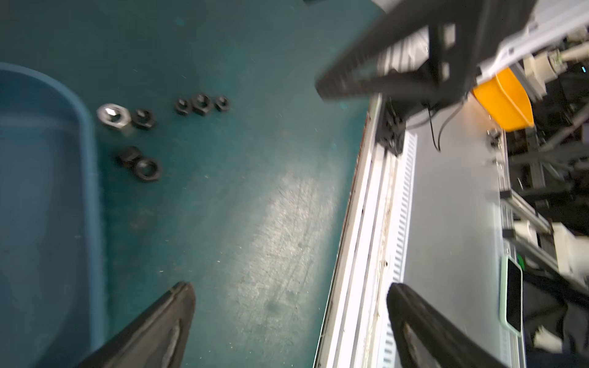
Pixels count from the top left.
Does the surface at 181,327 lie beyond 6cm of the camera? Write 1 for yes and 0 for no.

1

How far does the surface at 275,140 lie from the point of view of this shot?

Around 30.6cm.

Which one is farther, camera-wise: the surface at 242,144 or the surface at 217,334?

The surface at 242,144.

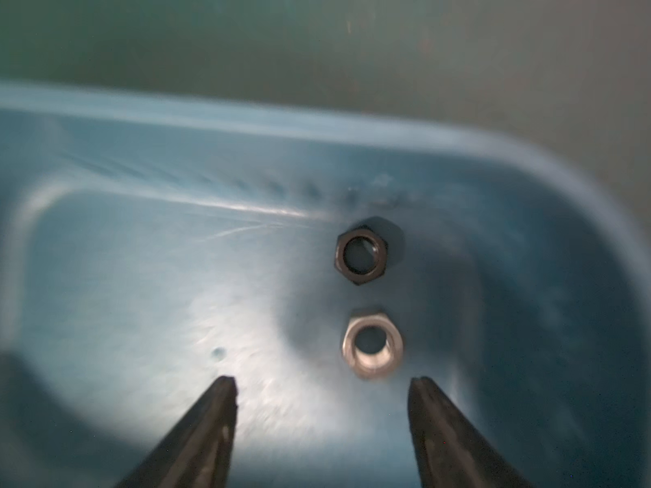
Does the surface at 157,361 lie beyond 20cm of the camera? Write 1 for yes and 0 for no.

0

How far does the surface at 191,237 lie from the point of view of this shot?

Around 12.8cm.

